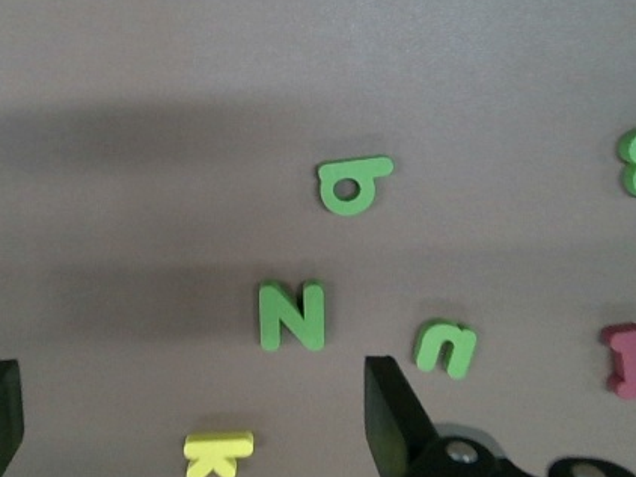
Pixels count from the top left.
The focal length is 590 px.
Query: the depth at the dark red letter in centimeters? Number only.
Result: 25.6
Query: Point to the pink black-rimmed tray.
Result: not in frame
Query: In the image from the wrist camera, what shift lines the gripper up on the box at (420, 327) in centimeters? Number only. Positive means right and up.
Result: no box visible
